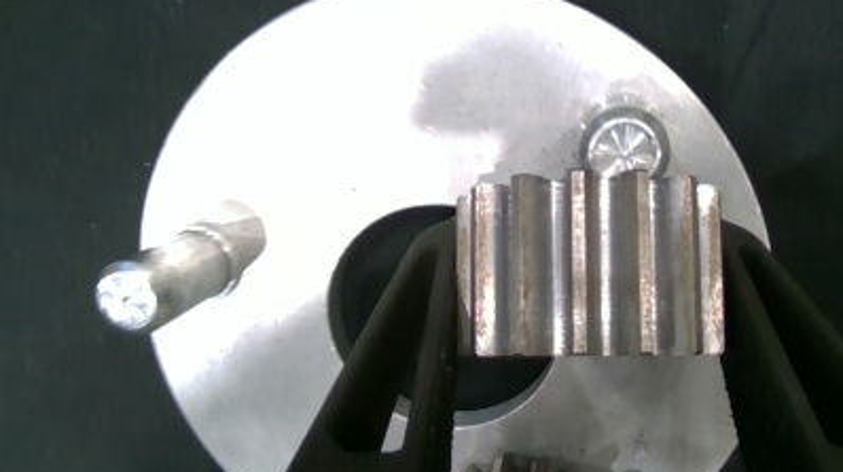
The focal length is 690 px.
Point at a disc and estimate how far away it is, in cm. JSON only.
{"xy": [426, 83], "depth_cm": 13.4}
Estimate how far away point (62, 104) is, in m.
0.15
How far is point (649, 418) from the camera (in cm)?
14.9
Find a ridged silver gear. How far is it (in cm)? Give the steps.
Position in the image: (585, 248)
Opposite edges: (458, 262), (719, 262)
Size in pixels = 719 - 458 = 261 px
True size ~ 3.8 cm
Distance from the camera = focal length * true size / size in pixels = 690 * 3.8 / 261 = 10.0 cm
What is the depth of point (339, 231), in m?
0.15
